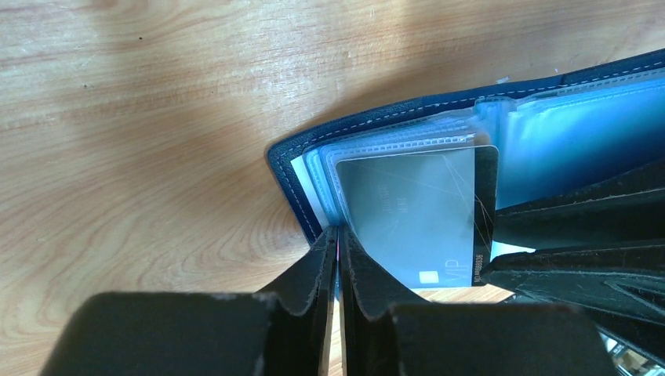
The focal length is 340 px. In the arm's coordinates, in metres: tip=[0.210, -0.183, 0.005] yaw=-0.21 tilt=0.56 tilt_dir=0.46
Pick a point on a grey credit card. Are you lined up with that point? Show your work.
Grey credit card: pixel (416, 209)
Where the gripper would land: (331, 225)
Offset right in the picture ~ 0.023 m
Offset up in the picture ~ 0.019 m
Picture right, in the arm's axes = (cos(yaw), sin(yaw)) = (cos(-0.21), sin(-0.21)) = (0.978, -0.208)
Picture up, in the arm's axes = (-sin(yaw), cos(yaw)) = (0.208, 0.978)
Move = offset right * picture right + offset up * picture up = 0.023 * (0.978, -0.208) + 0.019 * (0.208, 0.978) = (0.026, 0.014) m
Target = tip + move = (0.210, -0.183) + (0.026, 0.014) = (0.236, -0.169) m
Distance to move = sqrt(0.026**2 + 0.014**2) = 0.030 m
Lined up (within 0.02 m)? 0.030 >= 0.02, so no
